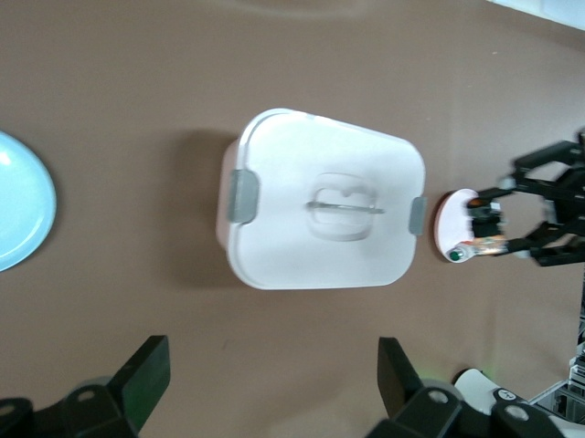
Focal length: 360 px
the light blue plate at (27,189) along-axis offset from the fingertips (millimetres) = 288
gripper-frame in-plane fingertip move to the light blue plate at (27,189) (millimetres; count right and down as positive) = (-329, -80)
